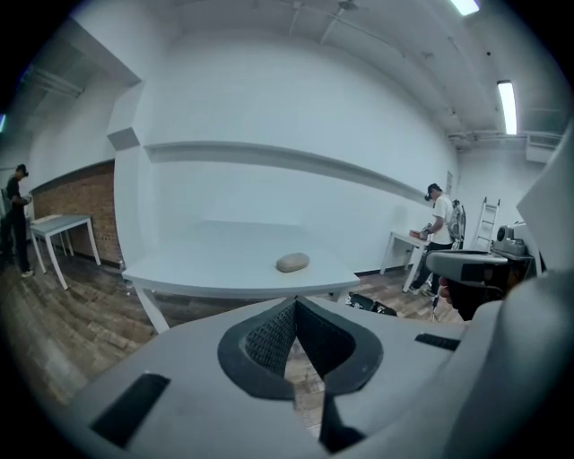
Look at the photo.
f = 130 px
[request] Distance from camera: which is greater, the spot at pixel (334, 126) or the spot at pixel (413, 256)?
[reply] The spot at pixel (413, 256).
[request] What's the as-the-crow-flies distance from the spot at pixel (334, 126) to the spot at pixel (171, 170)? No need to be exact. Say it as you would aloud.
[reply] One hundred seventy-seven centimetres.
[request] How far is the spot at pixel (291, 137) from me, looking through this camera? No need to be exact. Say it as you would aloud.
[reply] One hundred fourteen centimetres.
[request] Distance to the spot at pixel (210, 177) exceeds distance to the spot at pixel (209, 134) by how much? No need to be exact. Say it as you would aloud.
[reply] Twenty-four centimetres.
